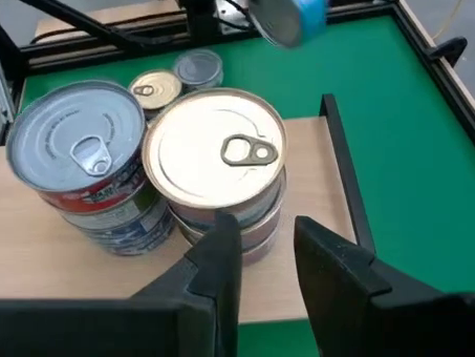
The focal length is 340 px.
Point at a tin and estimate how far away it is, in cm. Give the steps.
Pixel: (77, 134)
Edge pixels: (6, 147), (138, 147)
Size in the image = 138 - 6 = 132 px
Actual size ≈ 8.1 cm
Depth = focal length * actual size / size in the image = 340 * 8.1 / 132 = 20.9 cm
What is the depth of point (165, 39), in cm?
65.5
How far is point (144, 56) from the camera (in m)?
0.65
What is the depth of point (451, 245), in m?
0.43
